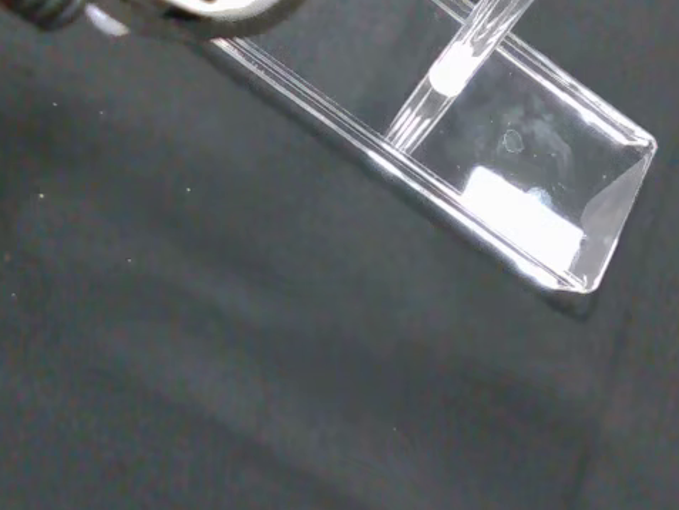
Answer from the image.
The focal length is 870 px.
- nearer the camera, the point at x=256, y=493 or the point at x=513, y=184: the point at x=256, y=493
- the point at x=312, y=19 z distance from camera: 14 in
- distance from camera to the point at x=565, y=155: 15 in
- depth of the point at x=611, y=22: 16 in
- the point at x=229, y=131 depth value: 13 in
